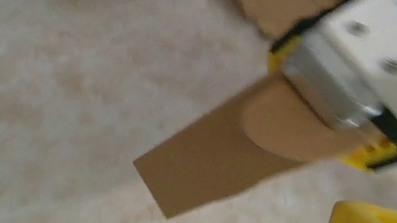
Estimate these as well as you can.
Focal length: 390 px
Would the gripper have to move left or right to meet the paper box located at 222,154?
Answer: right
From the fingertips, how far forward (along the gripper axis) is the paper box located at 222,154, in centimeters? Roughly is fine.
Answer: 12 centimeters
